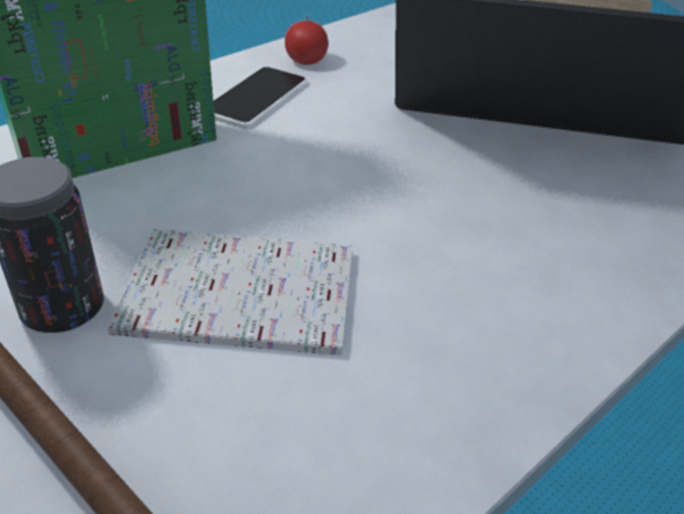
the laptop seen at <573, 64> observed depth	71.8 cm
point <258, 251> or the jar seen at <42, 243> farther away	point <258, 251>
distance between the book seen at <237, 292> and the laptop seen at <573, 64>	41.5 cm
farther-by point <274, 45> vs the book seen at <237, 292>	41.3 cm
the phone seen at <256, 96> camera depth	86.4 cm
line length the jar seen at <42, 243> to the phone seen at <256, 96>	42.7 cm
